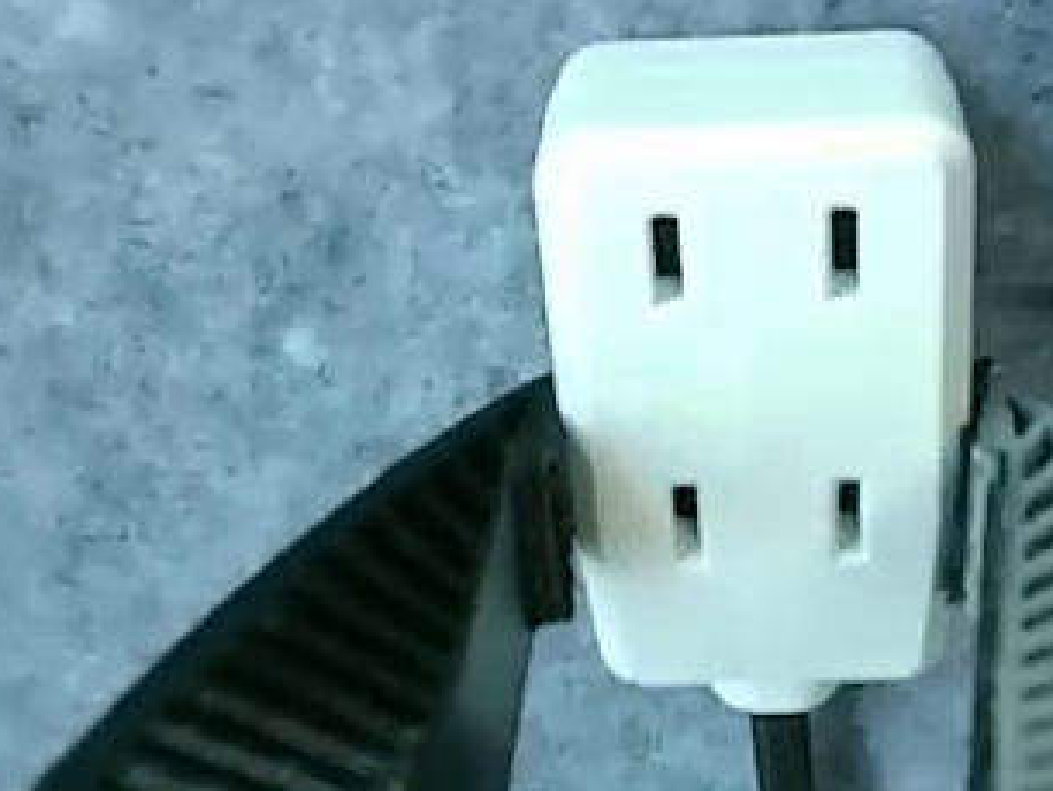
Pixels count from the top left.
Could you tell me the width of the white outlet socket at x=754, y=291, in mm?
29 mm
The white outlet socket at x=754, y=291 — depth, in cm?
10.6 cm
